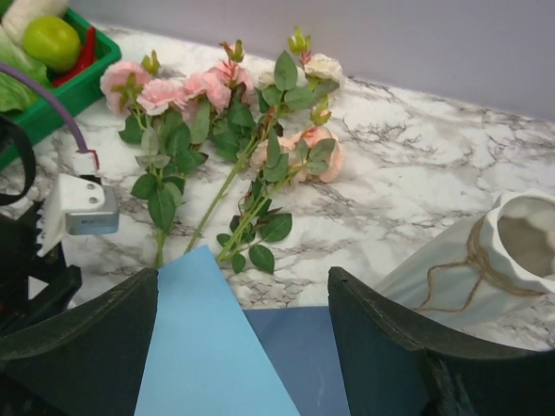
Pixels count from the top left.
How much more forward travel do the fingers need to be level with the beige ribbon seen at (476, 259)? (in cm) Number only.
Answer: 6.3
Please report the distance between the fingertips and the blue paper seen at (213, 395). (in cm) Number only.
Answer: 31.2
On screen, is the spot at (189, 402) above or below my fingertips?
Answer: below
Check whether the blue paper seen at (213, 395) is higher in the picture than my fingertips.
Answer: no
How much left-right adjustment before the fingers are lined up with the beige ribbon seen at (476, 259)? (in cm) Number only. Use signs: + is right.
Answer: 15.8
